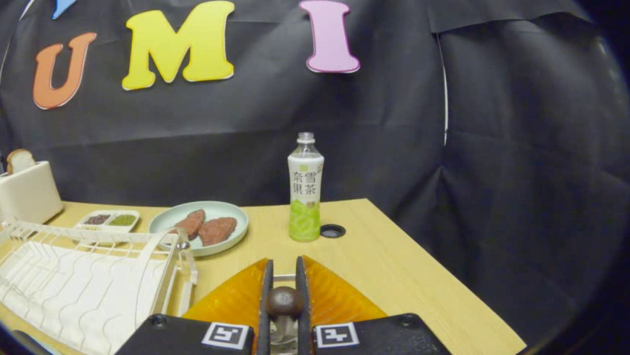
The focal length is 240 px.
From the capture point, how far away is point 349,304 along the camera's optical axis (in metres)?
0.093

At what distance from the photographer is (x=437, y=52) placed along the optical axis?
696 mm

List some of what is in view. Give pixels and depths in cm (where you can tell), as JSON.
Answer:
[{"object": "wooden table", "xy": [399, 264], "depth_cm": 34.8}, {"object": "orange ribbed plate", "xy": [230, 299], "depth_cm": 9.3}, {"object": "green drink bottle", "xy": [306, 189], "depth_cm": 39.1}, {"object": "spoon", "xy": [285, 303], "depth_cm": 8.9}, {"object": "small two-part dish", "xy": [110, 220], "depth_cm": 39.9}, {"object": "white wire dish rack", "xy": [81, 287]}]

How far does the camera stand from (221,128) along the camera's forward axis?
1.995 ft

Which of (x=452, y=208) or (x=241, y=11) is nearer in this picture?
(x=241, y=11)

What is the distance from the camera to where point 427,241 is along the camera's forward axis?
0.896 meters

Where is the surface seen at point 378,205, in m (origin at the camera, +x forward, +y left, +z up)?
(0.795, -0.219, -0.110)

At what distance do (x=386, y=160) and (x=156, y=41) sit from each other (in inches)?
33.11

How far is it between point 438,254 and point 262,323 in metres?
0.951

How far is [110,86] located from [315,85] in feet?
2.083

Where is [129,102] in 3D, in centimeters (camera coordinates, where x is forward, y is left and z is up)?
(50.6, 53.4, 24.9)

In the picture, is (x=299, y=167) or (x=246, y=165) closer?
(x=299, y=167)

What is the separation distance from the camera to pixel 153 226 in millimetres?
388

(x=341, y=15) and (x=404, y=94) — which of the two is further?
(x=404, y=94)

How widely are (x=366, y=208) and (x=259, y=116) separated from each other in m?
0.399

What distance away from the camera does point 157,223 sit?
40.8cm

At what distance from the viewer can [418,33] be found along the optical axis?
2.173 feet

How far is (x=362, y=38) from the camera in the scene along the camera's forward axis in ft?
2.059
